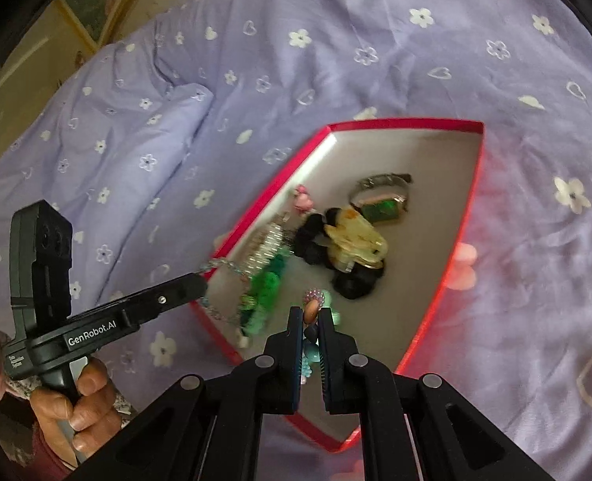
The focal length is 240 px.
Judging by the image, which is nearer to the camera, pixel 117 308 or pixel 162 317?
pixel 117 308

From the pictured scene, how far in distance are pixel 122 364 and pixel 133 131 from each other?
61.4 cm

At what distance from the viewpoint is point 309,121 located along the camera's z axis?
0.36 meters

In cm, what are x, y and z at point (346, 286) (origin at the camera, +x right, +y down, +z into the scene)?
(3.4, 3.1, 15.9)

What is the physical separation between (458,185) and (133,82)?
95.7 centimetres

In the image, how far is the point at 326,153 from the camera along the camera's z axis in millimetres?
305

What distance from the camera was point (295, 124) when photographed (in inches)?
14.83

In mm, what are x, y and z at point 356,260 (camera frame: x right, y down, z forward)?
(40, 13, 156)

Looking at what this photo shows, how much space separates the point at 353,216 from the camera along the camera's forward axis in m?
0.16

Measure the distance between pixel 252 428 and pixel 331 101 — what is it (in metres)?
0.42

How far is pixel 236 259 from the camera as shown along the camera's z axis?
0.26 m

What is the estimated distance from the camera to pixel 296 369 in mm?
75

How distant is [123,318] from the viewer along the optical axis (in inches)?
4.14

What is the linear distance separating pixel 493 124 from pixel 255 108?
1.486 ft

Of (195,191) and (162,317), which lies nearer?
(162,317)

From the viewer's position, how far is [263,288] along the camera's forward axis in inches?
7.73

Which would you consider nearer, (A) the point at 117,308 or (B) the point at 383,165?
(A) the point at 117,308

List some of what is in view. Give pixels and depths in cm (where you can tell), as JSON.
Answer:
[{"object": "small orange bead", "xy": [311, 311], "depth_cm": 12.1}, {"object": "watch", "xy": [383, 196]}]
